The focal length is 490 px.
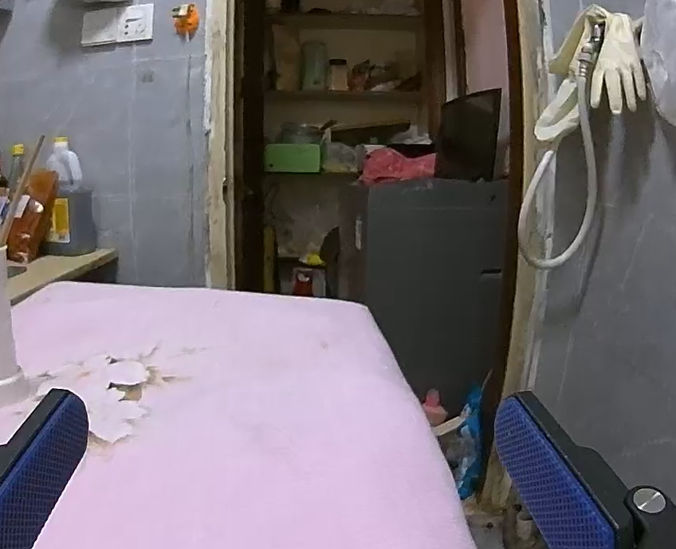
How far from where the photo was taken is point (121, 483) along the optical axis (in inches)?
10.08

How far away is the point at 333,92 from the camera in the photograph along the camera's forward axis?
2148mm

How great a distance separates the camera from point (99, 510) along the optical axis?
228 millimetres

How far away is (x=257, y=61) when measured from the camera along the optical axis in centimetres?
195.3

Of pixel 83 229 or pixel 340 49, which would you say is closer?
pixel 83 229

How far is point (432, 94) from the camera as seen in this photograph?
2.117 m

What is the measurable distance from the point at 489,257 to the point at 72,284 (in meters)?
1.153

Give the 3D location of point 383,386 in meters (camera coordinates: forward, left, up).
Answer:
(0.407, -0.039, -0.095)

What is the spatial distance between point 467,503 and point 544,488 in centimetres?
135.8

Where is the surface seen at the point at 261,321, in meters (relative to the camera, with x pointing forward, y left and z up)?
(0.564, 0.088, -0.055)

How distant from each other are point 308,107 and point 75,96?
139.4 centimetres

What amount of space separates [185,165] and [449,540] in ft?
3.010

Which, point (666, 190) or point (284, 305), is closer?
point (284, 305)

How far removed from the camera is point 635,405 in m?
0.795

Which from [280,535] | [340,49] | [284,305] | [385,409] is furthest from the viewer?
[340,49]

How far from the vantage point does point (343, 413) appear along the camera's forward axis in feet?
1.179

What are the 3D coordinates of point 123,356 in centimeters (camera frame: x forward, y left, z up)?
(44.0, 20.7, -8.2)

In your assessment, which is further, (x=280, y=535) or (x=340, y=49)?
(x=340, y=49)

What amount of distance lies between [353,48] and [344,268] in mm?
1130

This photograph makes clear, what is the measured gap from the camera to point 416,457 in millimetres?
303

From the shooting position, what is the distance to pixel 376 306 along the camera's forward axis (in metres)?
1.427

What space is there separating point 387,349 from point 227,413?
20.9cm

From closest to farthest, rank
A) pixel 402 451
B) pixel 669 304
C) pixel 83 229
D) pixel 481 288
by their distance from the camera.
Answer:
pixel 402 451
pixel 669 304
pixel 83 229
pixel 481 288
